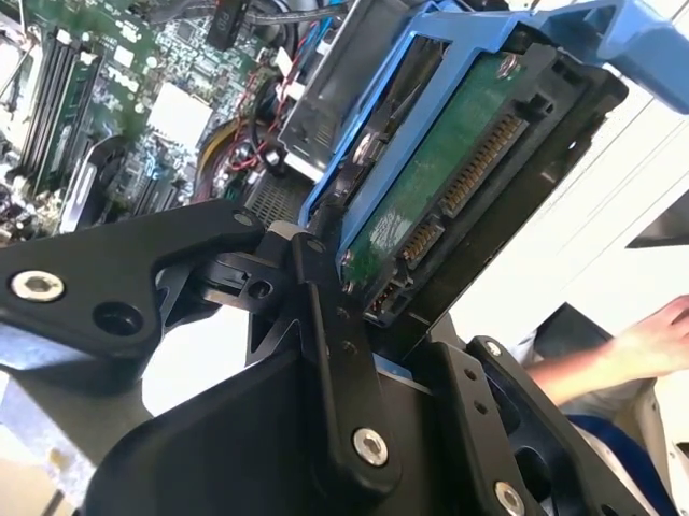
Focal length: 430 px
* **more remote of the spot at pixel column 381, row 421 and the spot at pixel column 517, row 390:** the spot at pixel column 517, row 390
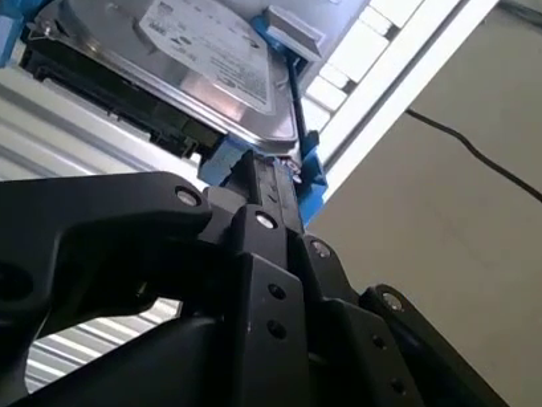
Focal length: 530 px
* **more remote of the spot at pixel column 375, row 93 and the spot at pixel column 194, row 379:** the spot at pixel column 375, row 93
